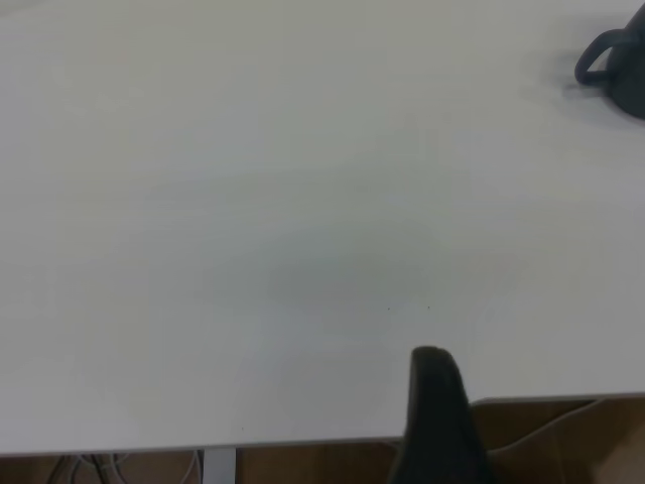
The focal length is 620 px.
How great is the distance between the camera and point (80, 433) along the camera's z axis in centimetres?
44.5

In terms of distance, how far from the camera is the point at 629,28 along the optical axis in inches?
20.20

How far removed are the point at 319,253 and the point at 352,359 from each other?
0.092 m

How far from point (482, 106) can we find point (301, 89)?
16.8 cm

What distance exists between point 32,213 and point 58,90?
0.432 ft

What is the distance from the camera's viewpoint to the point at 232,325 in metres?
0.479

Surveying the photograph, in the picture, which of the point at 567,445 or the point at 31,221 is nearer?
the point at 31,221

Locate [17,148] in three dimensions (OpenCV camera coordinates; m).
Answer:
(-0.276, -0.089, 0.553)

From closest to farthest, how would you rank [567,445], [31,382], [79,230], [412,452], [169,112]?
[412,452]
[31,382]
[79,230]
[169,112]
[567,445]

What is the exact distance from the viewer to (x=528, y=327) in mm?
477

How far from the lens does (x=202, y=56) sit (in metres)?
0.599

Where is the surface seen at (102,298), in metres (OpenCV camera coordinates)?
(-0.179, 0.039, 0.489)

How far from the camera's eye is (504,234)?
1.678ft

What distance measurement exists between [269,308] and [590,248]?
10.38 inches

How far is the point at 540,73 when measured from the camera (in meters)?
0.587

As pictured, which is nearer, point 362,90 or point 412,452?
point 412,452

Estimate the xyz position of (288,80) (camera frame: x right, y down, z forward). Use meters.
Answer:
(-0.038, -0.160, 0.586)

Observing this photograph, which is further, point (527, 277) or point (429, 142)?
point (429, 142)

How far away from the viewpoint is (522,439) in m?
1.467

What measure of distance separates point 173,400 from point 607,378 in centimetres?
31.9

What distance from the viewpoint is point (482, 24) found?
0.614 m

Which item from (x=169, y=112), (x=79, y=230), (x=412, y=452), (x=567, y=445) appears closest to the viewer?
(x=412, y=452)

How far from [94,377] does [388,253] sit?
0.245 metres
